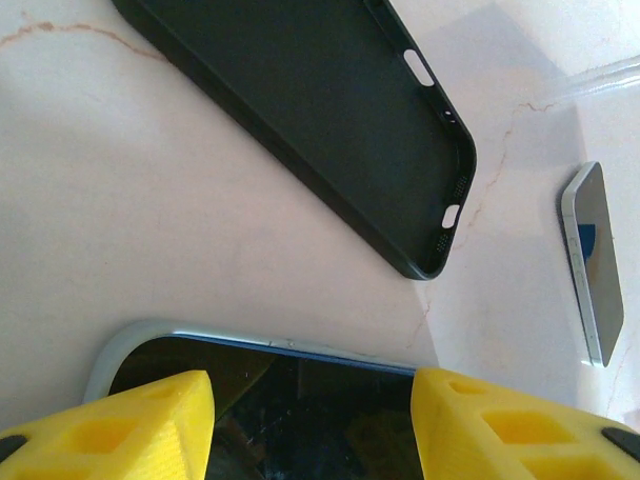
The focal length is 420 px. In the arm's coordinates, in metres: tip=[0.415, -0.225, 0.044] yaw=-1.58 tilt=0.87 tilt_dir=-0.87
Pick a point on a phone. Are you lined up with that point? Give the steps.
Phone: at (590, 240)
Spot straight below the gripper: (246, 368)
Gap right in the image ≈ 0.280 m
Gap up in the image ≈ 0.044 m
Image right, in the arm's axes = (cos(yaw), sin(yaw)) = (cos(-1.58), sin(-1.58)) = (-0.009, -1.000)
Image up, in the arm's axes = (-sin(yaw), cos(yaw)) = (1.000, -0.009)
Move = gap right × image right + gap up × image up = 0.280 × (-0.009, -1.000) + 0.044 × (1.000, -0.009) = (0.041, -0.280) m
Goal = tip + move = (0.415, -0.225) + (0.041, -0.280) = (0.456, -0.505) m
Distance to move = √(0.041² + (-0.280)²) = 0.283 m
Lined up (within 0.02 m)? 0.283 ≥ 0.02, so no
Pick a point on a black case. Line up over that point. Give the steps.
Black case: at (301, 62)
Spot straight below the gripper: (246, 368)
Gap right in the image ≈ 0.018 m
Gap up in the image ≈ 0.091 m
Image right, in the arm's axes = (cos(yaw), sin(yaw)) = (cos(-1.58), sin(-1.58)) = (-0.009, -1.000)
Image up, in the arm's axes = (-sin(yaw), cos(yaw)) = (1.000, -0.009)
Move = gap right × image right + gap up × image up = 0.018 × (-0.009, -1.000) + 0.091 × (1.000, -0.009) = (0.091, -0.019) m
Goal = tip + move = (0.415, -0.225) + (0.091, -0.019) = (0.506, -0.244) m
Distance to move = √(0.091² + (-0.019)²) = 0.093 m
Lined up to begin with (within 0.02 m)? 0.093 ≥ 0.02, so no
